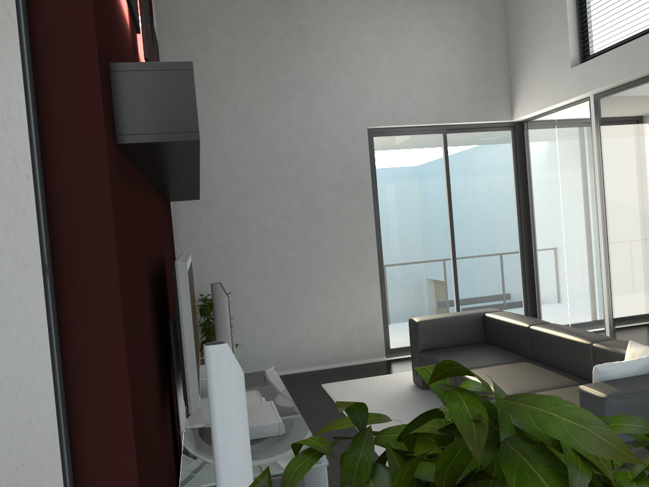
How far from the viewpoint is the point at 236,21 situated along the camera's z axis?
611 centimetres

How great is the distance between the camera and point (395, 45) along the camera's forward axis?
6508 millimetres

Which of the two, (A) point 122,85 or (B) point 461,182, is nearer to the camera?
(A) point 122,85

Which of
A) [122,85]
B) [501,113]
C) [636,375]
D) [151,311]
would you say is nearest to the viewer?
[122,85]

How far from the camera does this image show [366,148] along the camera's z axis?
6.45 m

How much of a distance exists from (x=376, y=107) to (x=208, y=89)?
1897 mm

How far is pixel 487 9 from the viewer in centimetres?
675

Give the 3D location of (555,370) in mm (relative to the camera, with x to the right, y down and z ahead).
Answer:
(1737, 951, 4227)

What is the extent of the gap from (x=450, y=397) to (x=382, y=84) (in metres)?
6.44

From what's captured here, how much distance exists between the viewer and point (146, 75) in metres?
2.10

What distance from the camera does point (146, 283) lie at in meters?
2.71

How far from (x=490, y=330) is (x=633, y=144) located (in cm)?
217

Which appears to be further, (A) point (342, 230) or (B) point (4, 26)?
(A) point (342, 230)

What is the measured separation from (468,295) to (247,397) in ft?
12.1

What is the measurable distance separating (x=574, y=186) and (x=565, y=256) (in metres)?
0.80

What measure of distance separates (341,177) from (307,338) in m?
1.86

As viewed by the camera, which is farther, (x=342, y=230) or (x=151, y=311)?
(x=342, y=230)

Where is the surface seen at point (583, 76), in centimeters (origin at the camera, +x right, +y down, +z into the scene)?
(256, -165, 556)

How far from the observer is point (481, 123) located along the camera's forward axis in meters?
6.87

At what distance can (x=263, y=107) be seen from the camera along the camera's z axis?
20.3ft

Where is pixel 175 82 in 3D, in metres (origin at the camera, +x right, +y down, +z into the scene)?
(-0.56, -0.61, 2.13)

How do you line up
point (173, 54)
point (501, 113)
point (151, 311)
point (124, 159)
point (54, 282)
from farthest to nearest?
1. point (501, 113)
2. point (173, 54)
3. point (151, 311)
4. point (124, 159)
5. point (54, 282)

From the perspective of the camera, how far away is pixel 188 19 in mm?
6003
